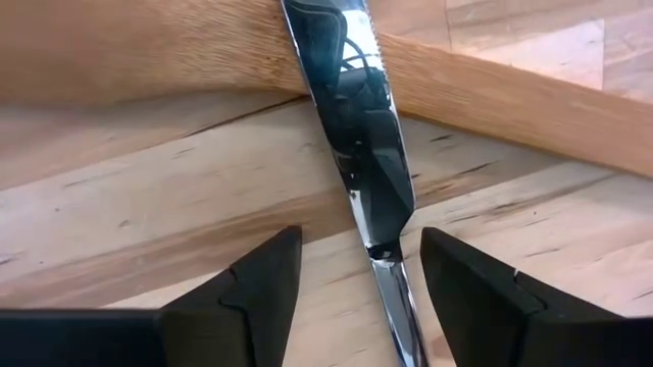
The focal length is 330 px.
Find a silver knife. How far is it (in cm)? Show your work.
Location: (356, 153)
Edges: (344, 186), (409, 167)
Apparent size = √((409 - 344)² + (186 - 167)²) = 68 px
Actual size ≈ 1.9 cm
Depth = focal length × actual size / apparent size = 330 × 1.9 / 68 = 9.2 cm
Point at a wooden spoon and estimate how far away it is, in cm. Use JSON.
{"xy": [490, 97], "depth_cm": 9.9}
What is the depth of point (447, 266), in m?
0.082
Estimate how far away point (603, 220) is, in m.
0.127
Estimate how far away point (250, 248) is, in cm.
10.6
